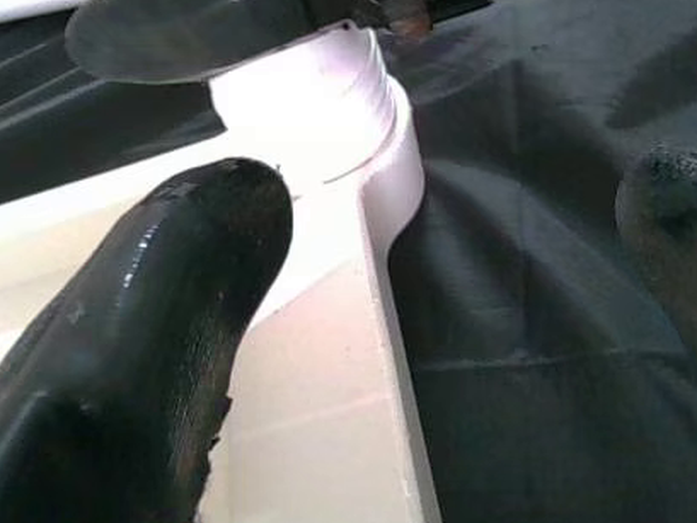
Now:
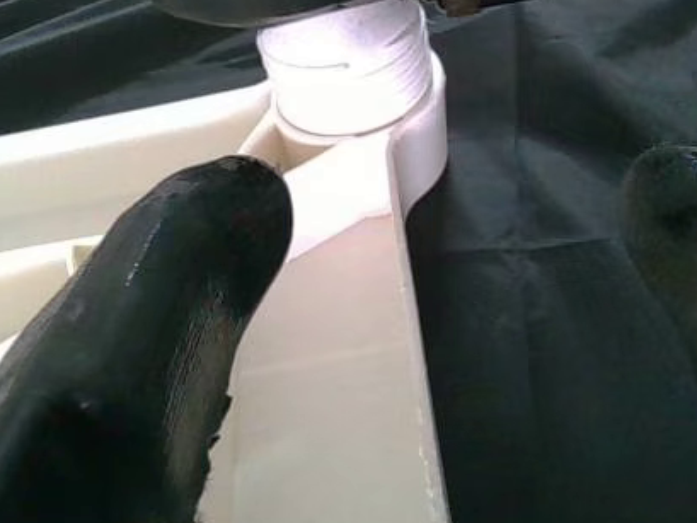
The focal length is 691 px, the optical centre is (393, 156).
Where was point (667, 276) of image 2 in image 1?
on the gripper
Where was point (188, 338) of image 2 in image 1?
on the gripper
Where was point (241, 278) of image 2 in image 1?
on the gripper
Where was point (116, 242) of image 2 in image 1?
on the gripper
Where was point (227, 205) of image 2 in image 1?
on the gripper
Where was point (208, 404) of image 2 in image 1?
on the gripper
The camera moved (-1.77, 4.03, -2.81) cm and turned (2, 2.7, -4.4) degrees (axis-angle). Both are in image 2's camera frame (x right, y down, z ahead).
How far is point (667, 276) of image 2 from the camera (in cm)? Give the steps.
Match in image 1: it moves with the camera, so can't triangulate
Depth by eye ~ 9.0 cm
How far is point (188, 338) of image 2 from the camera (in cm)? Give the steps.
Match in image 1: it moves with the camera, so can't triangulate
Depth by eye ~ 6.6 cm
